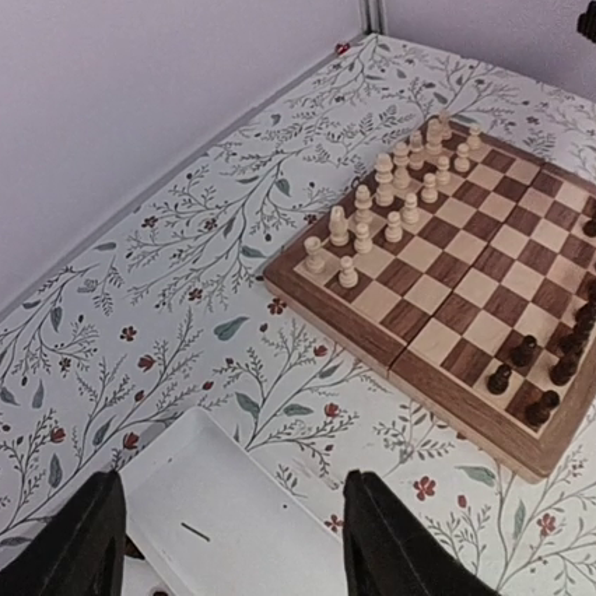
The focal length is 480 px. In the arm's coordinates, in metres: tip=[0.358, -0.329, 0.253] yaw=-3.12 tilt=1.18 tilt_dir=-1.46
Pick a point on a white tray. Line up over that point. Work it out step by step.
White tray: at (195, 477)
Spot straight below the gripper: (317, 565)
Offset right in the picture ≈ -0.087 m
Offset up in the picture ≈ 0.073 m
Picture right, in the arm's axes = (cos(yaw), sin(yaw)) = (cos(-3.12), sin(-3.12)) = (-1.000, -0.022)
Picture up, in the arm's axes = (-sin(yaw), cos(yaw)) = (0.022, -1.000)
Move = offset right × picture right + offset up × picture up = -0.087 × (-1.000, -0.022) + 0.073 × (0.022, -1.000) = (0.089, -0.071) m
New position = tip + move = (0.358, -0.329) + (0.089, -0.071) = (0.447, -0.400) m
Length of the move = √(0.089² + (-0.071)²) = 0.114 m
Lined up before the move (within 0.02 m)? 0.114 ≥ 0.02, so no
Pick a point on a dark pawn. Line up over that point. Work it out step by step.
Dark pawn: at (498, 379)
Spot straight below the gripper: (317, 565)
Offset right in the picture ≈ 0.139 m
Offset up in the picture ≈ 0.102 m
Picture right, in the arm's axes = (cos(yaw), sin(yaw)) = (cos(-3.12), sin(-3.12)) = (-1.000, -0.022)
Picture up, in the arm's axes = (-sin(yaw), cos(yaw)) = (0.022, -1.000)
Move = offset right × picture right + offset up × picture up = 0.139 × (-1.000, -0.022) + 0.102 × (0.022, -1.000) = (-0.137, -0.105) m
New position = tip + move = (0.358, -0.329) + (-0.137, -0.105) = (0.221, -0.434) m
Length of the move = √((-0.137)² + (-0.105)²) = 0.173 m
Lined up before the move (within 0.02 m)? 0.173 ≥ 0.02, so no
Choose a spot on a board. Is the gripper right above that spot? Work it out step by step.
Board: at (493, 267)
Spot straight below the gripper: (317, 565)
Offset right in the picture ≈ 0.171 m
Offset up in the picture ≈ 0.205 m
Picture right, in the arm's axes = (cos(yaw), sin(yaw)) = (cos(-3.12), sin(-3.12)) = (-1.000, -0.022)
Picture up, in the arm's axes = (-sin(yaw), cos(yaw)) = (0.022, -1.000)
Move = offset right × picture right + offset up × picture up = 0.171 × (-1.000, -0.022) + 0.205 × (0.022, -1.000) = (-0.166, -0.209) m
New position = tip + move = (0.358, -0.329) + (-0.166, -0.209) = (0.192, -0.538) m
Length of the move = √((-0.166)² + (-0.209)²) = 0.267 m
Lined up (within 0.02 m)? 0.267 ≥ 0.02, so no
